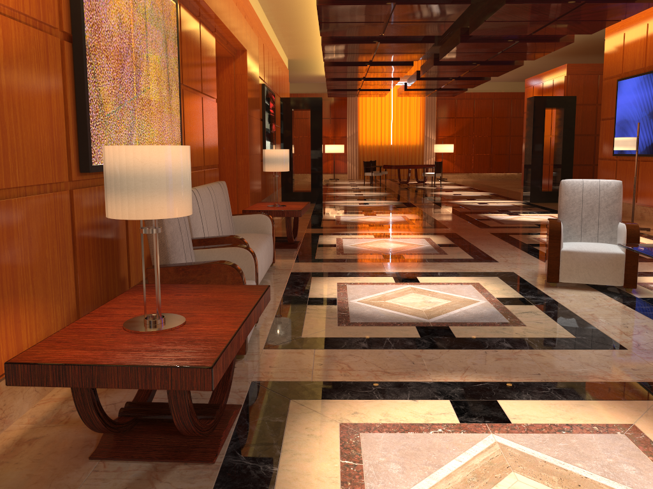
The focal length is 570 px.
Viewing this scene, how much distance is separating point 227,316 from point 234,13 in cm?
584

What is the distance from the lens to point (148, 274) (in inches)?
129

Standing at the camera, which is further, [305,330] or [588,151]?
[588,151]

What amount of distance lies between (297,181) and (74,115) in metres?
20.6

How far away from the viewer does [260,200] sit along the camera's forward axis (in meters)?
9.86

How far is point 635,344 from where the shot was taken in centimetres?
364

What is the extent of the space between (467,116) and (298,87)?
7.45 meters

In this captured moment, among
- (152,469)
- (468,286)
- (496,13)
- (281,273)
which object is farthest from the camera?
(496,13)

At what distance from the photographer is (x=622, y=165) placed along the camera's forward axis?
10736 millimetres

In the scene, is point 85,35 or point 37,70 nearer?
point 37,70

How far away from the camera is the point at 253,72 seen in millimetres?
9044

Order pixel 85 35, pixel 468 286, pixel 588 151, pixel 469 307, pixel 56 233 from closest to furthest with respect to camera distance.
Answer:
pixel 56 233, pixel 85 35, pixel 469 307, pixel 468 286, pixel 588 151

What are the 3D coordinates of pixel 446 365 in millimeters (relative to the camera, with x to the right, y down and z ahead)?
(700, 839, 3292)

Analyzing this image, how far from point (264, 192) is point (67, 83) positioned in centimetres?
865

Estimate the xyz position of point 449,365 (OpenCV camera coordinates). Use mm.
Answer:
(717, 838, 3303)

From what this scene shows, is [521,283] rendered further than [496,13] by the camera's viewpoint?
No

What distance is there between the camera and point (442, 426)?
257cm

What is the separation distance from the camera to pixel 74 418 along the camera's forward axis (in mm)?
2658

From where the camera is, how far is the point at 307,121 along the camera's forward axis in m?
24.7

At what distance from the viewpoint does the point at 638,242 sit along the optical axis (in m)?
4.88

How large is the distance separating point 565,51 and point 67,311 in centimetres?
1716

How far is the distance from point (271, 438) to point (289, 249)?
480 centimetres

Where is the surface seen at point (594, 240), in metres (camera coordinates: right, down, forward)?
(2.53, 0.18, 5.35)
